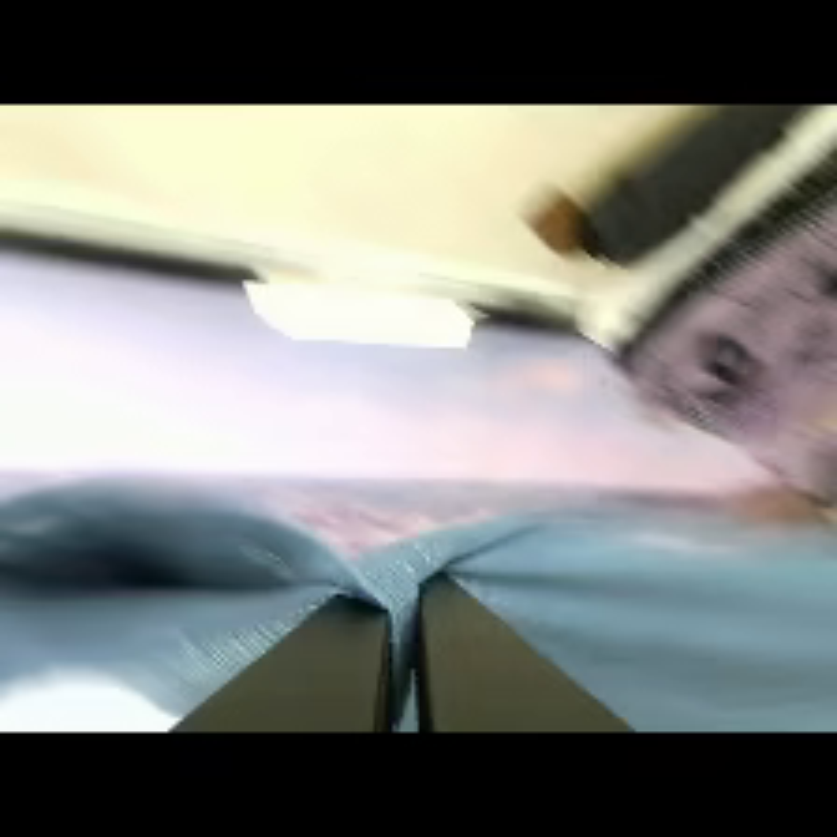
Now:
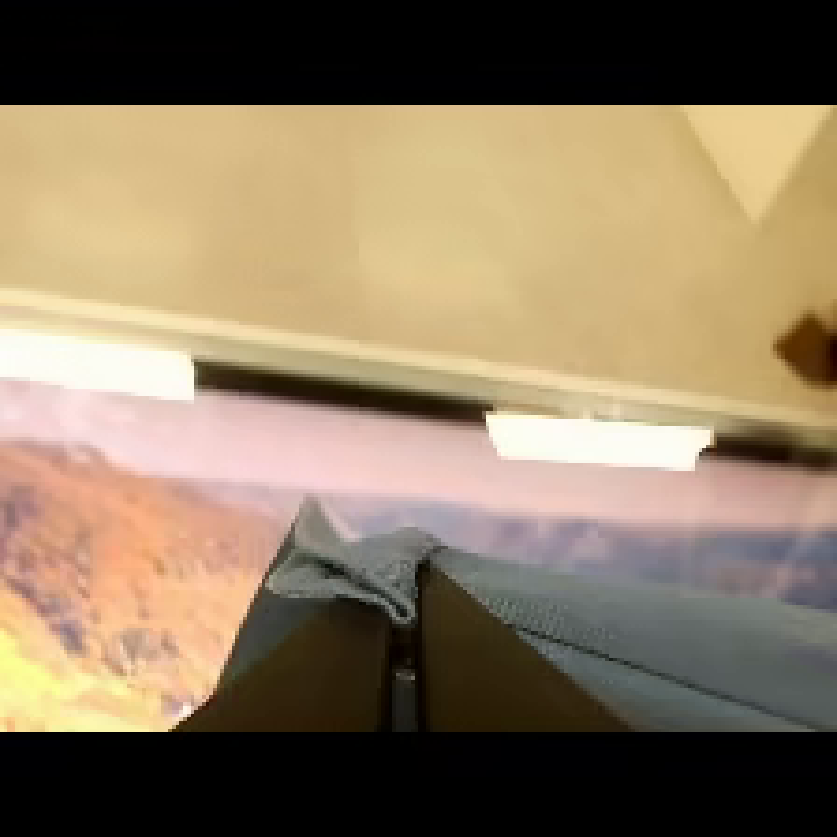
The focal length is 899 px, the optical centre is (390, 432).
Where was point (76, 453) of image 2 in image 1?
out of view
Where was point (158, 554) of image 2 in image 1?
out of view
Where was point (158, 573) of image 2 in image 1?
out of view
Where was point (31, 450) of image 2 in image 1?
out of view
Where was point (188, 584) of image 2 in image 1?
out of view
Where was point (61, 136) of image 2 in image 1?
out of view
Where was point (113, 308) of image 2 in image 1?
out of view
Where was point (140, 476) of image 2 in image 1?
out of view
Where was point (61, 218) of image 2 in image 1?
out of view
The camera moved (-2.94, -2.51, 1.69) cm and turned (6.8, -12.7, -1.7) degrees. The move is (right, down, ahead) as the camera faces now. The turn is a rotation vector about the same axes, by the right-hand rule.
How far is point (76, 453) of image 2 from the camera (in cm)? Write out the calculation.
In image 1: out of view, so can't triangulate
Depth by eye ≈ 81.6 cm
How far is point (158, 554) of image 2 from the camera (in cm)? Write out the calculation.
In image 1: out of view, so can't triangulate
Depth by eye ≈ 77.2 cm
